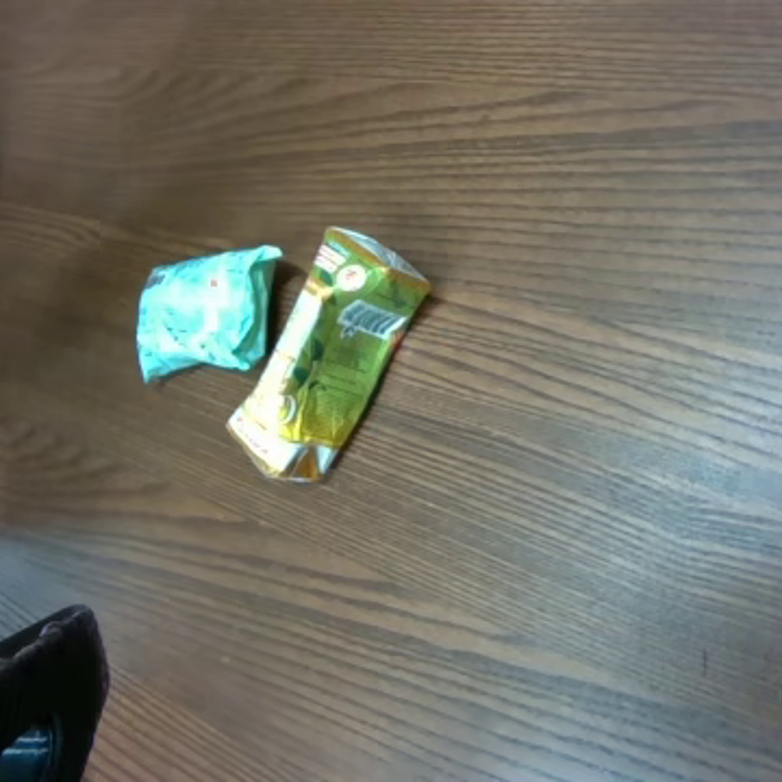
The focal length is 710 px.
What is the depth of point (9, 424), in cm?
54.0
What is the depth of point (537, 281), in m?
0.377
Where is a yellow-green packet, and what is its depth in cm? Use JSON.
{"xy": [296, 420], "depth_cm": 36.9}
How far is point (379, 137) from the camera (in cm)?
43.6
